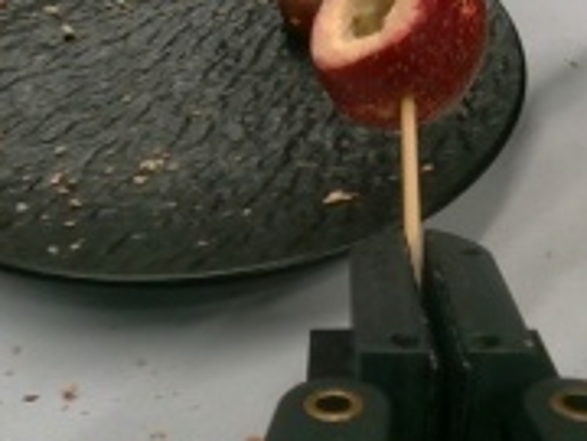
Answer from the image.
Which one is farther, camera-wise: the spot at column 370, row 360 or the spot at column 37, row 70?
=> spot at column 37, row 70
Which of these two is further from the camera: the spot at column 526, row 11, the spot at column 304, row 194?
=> spot at column 526, row 11
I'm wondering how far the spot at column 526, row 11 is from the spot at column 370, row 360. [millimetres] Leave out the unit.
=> 249
